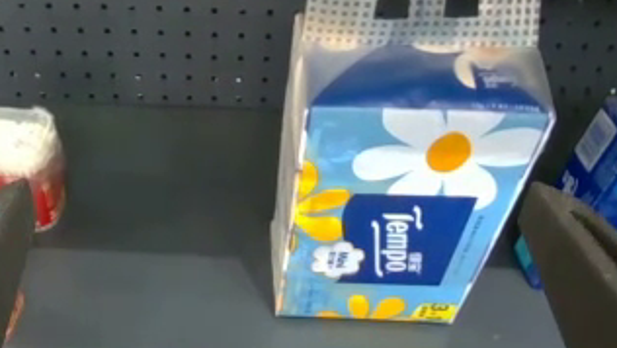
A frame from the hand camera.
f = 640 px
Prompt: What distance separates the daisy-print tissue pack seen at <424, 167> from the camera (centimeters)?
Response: 36.5

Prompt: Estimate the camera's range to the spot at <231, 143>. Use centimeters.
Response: 60.0

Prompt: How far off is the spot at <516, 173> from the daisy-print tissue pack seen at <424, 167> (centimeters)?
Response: 5.0

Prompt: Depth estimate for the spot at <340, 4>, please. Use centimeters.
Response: 35.5

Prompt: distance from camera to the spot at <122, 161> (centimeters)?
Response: 56.9

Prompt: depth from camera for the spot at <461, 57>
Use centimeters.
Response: 36.4

